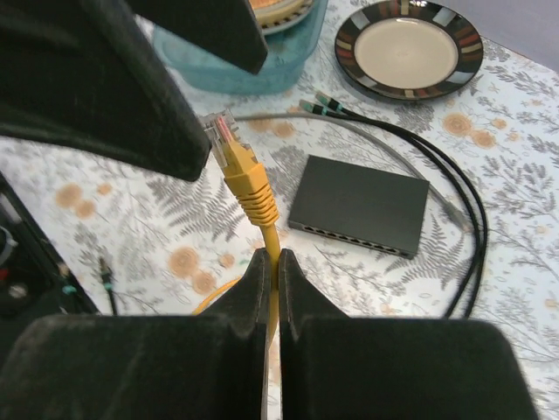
1. Camera-wise, the plug at [231, 150] or the switch port at [354, 240], which is closer?
the plug
2. depth from camera for the spot at [502, 104]
Measure in cm.
approx. 49.8cm
3. From where the camera stands, is the spot at [24, 90] or the spot at [348, 219] closer?
the spot at [24, 90]
4. Looking at this photo, would you say the spot at [445, 13] is nearer to the camera than the spot at [58, 84]?
no
5. Which is closer to the camera if you compare the spot at [460, 289] and the spot at [40, 175]?
the spot at [460, 289]
6. Give an estimate of the distance between the plug at [231, 150] and the switch port at [354, 240]. Measure in cm.
approx. 33.1cm
